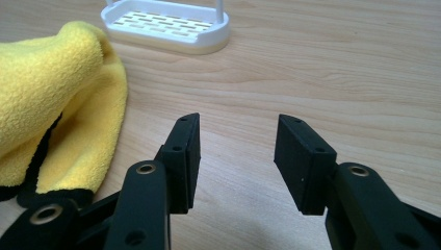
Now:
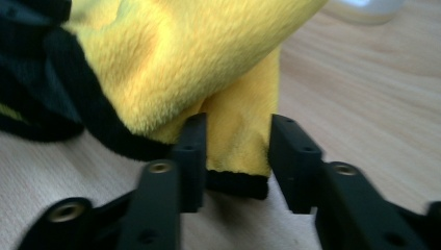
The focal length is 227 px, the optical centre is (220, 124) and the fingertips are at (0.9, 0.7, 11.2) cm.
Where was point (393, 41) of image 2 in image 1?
[224, 61]
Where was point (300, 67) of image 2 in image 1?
[148, 99]
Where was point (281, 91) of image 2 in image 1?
[127, 122]
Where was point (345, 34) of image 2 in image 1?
[188, 66]
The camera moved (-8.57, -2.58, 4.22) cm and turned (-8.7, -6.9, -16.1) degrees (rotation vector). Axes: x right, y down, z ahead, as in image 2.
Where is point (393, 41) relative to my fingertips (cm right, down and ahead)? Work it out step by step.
Same point in image 1: (224, 61)
Lens distortion: small
With the camera's turn undone = (224, 61) rotated by (8.7, 6.9, 16.1) degrees = (276, 29)
Shift in x = 276 − 393 = -117 px
Pixels from centre = 276 − 220 = 56 px
Depth = (focal length × move right − pixels from centre × move ahead) ÷ shift = (227 × (-8.57) − 56 × 4.22) ÷ (-117) = (-1945.39 − 236.32) ÷ (-117) = -2181.71 ÷ (-117) = 18.6 cm
Right of the camera ≈ 14.4 cm
Down from the camera ≈ -7.0 cm
From the fingertips = (right, down, depth) − fingertips = (14.4, -7.0, 18.6) − (0.9, 0.7, 11.2) = (13.5, -7.7, 7.4) cm
Between the fingers? no
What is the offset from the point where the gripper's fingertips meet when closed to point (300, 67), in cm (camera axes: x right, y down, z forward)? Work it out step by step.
Same point in image 1: (148, 99)
Lens distortion: small
With the camera's turn undone = (148, 99) rotated by (8.7, 6.9, 16.1) degrees = (189, 49)
Shift in x = 189 − 300 = -111 px
Pixels from centre = 189 − 220 = -31 px
Depth = (focal length × move right − pixels from centre × move ahead) ÷ shift = (227 × (-8.57) − (-31) × 4.22) ÷ (-111) = (-1945.39 − (-130.82)) ÷ (-111) = -1814.57 ÷ (-111) = 16.3 cm
Right of the camera = (x − centre x) × depth ÷ focal length = (300 − 220) × 16.3 ÷ 227 = 5.7 cm
Down from the camera = (y − centre y) × depth ÷ focal length = (67 − 124) × 16.3 ÷ 227 = -4.1 cm
From the fingertips = (right, down, depth) − fingertips = (5.7, -4.1, 16.3) − (0.9, 0.7, 11.2) = (4.8, -4.8, 5.1) cm
Between the fingers? no
